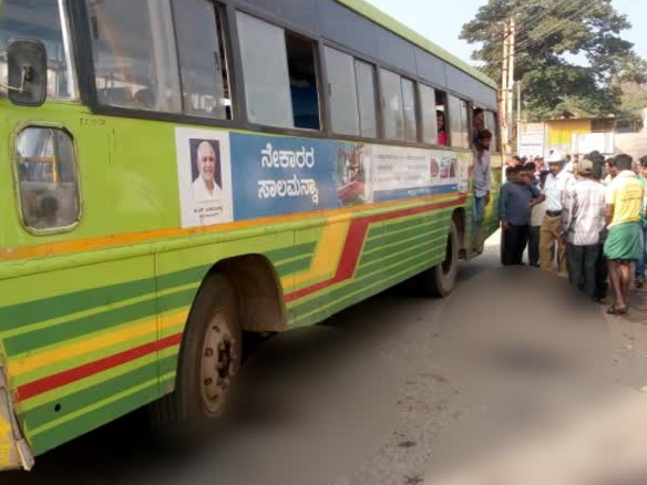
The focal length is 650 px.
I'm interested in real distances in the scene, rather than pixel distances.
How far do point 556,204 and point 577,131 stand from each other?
114 ft

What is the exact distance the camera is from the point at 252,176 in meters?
3.82

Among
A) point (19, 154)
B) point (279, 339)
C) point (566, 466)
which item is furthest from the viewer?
point (279, 339)

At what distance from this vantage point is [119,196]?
2.78m

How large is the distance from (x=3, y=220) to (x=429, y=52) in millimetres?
6286

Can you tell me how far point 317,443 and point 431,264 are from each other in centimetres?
409

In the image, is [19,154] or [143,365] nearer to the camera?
[19,154]

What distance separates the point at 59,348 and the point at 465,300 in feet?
20.9

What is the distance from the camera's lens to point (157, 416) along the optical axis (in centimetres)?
344

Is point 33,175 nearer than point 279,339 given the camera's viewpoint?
Yes

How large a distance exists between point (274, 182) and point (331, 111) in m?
1.18

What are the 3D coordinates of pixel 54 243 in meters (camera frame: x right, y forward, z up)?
(-1.03, 2.48, 0.00)

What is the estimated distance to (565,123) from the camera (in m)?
41.3

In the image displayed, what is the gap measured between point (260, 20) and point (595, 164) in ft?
18.1

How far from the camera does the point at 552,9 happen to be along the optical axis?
43.2 m

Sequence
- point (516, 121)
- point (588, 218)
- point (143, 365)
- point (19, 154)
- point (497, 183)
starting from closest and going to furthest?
point (19, 154) → point (143, 365) → point (588, 218) → point (497, 183) → point (516, 121)

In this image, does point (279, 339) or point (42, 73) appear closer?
point (42, 73)

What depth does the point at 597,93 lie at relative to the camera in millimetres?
42016

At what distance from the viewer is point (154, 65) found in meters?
3.12

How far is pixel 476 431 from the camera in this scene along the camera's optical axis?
160 inches

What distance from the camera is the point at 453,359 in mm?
5627

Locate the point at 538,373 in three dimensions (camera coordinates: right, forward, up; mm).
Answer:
(1735, 5225, -1058)

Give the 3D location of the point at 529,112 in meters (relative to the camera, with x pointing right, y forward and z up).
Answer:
(13.72, 43.33, 8.69)
